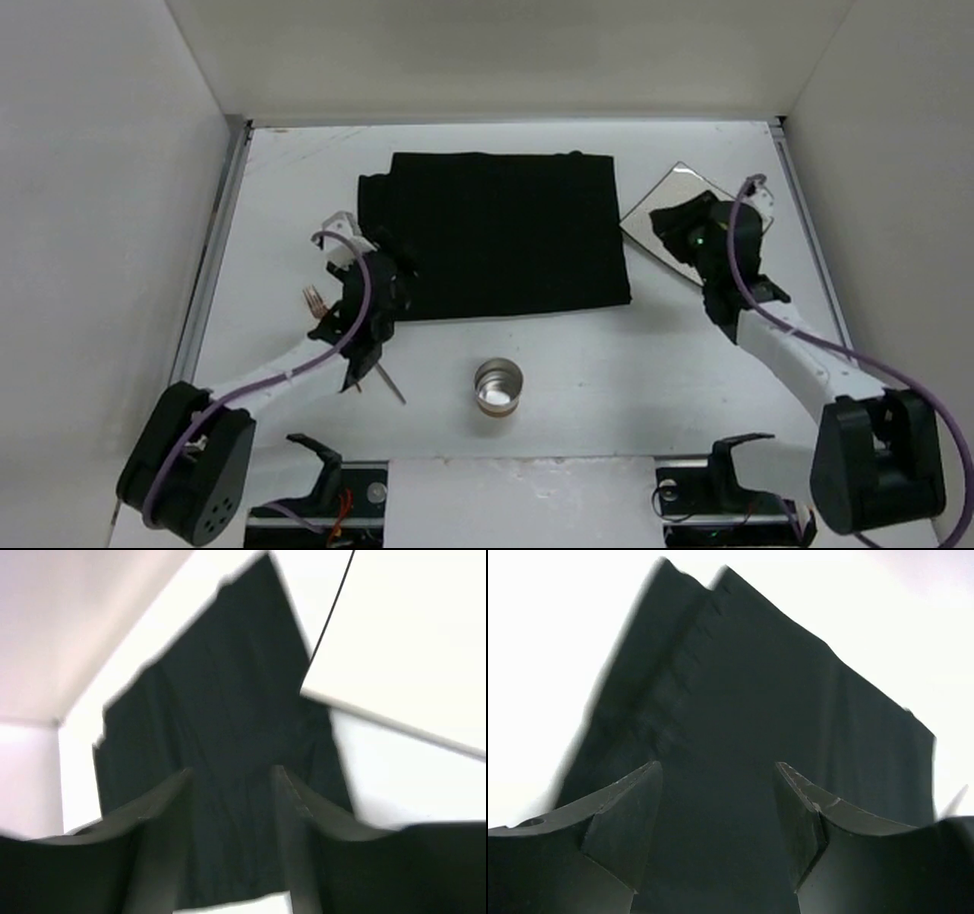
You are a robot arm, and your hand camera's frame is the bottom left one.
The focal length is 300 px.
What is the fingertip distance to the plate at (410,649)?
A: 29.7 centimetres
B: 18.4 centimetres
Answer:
B
